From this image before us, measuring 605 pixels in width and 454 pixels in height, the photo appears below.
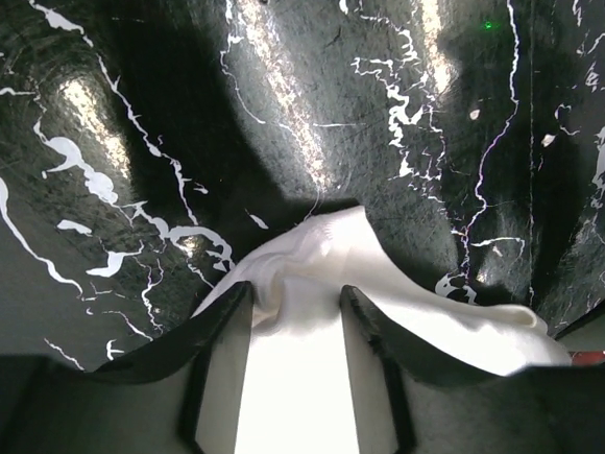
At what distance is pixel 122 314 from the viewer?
17.5 cm

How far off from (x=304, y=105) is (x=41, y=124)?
0.285 feet

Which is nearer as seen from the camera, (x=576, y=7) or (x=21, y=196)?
(x=21, y=196)

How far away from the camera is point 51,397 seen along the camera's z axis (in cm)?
3.4

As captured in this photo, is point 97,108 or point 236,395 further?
point 97,108

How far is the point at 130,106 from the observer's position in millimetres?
133

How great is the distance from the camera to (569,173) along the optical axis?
0.694ft

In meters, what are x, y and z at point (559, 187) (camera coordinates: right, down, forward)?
(0.137, -0.021, 0.215)

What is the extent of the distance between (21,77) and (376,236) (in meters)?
0.148

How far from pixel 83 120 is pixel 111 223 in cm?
3.9

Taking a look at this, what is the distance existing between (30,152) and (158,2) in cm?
6.3

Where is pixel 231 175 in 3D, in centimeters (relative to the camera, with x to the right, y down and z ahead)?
(-2.7, -1.9, 15.6)

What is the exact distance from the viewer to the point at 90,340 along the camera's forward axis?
17.7cm

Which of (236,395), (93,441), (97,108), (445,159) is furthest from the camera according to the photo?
(445,159)

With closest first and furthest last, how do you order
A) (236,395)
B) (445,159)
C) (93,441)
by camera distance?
(93,441)
(236,395)
(445,159)

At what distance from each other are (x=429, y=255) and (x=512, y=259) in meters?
0.061

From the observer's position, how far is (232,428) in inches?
4.02

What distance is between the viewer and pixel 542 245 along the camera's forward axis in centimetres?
23.8

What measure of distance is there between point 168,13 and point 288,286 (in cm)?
9.8

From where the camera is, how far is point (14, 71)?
0.390 feet

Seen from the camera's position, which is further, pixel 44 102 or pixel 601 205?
pixel 601 205

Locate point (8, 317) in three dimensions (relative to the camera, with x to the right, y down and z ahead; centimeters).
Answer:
(-11.7, 3.6, 15.9)

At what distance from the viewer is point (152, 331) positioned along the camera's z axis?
0.607 feet
